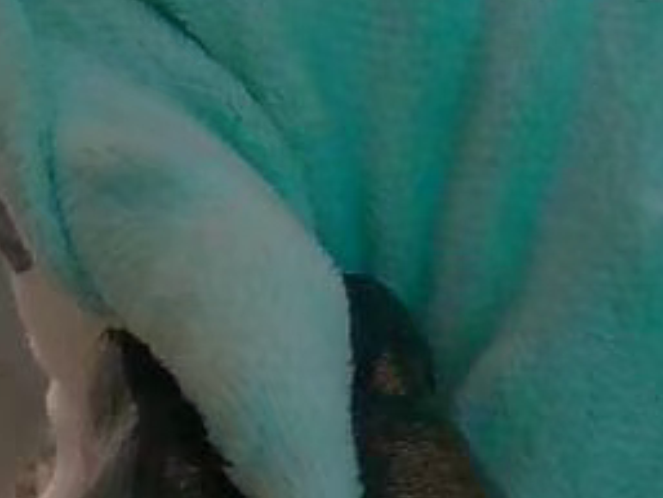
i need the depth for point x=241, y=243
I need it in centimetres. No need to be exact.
Roughly 8cm.
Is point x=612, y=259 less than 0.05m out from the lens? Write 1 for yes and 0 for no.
0
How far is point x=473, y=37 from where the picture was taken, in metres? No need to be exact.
Roughly 0.10m from the viewpoint.
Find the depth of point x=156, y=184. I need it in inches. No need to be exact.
I'd estimate 3in.
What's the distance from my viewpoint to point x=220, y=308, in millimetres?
Roughly 69mm.
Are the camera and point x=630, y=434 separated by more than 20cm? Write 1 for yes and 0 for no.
0
